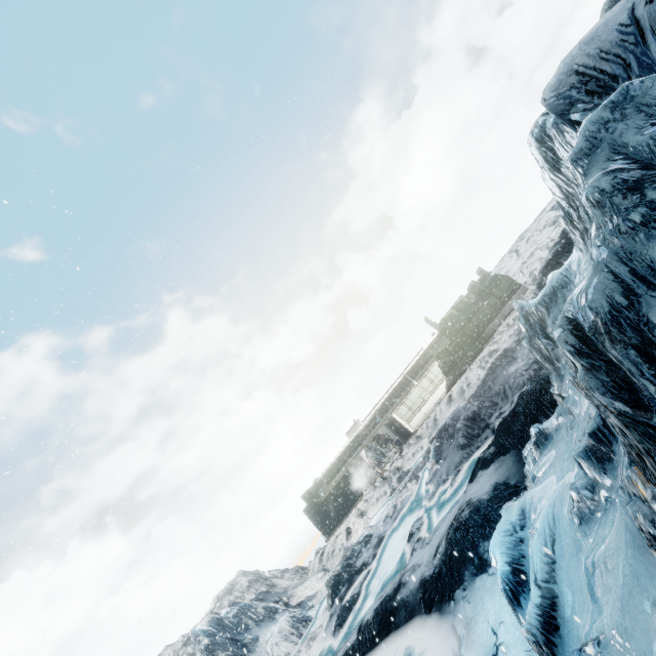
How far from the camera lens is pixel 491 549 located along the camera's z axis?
689cm

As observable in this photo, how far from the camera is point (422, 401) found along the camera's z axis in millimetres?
33344

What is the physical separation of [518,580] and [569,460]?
241 cm

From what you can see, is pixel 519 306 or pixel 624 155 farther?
pixel 519 306

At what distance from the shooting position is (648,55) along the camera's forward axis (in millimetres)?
3492

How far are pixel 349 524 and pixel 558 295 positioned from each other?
28474mm

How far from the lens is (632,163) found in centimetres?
328

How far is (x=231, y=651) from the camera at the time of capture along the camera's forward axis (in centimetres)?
2122

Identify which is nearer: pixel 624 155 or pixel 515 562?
pixel 624 155

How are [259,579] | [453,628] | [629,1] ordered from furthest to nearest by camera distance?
[259,579] → [453,628] → [629,1]

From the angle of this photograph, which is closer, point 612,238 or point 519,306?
point 612,238

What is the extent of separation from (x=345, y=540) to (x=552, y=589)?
2567 centimetres

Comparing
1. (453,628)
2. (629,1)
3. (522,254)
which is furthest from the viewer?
(522,254)

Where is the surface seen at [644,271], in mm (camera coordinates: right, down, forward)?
(2915, -524, 3023)

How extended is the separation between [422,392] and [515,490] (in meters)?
25.0

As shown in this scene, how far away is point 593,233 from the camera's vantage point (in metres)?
3.60

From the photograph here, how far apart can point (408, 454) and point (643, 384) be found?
2856cm

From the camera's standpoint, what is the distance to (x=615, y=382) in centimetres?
329

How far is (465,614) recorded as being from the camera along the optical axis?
7543mm

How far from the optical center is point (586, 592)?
4797 mm

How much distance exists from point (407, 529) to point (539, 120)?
18.5 metres

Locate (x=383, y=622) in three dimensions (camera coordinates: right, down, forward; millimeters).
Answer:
(1808, 9539, 10617)

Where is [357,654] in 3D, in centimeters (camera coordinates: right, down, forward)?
(97, 1086, 1091)
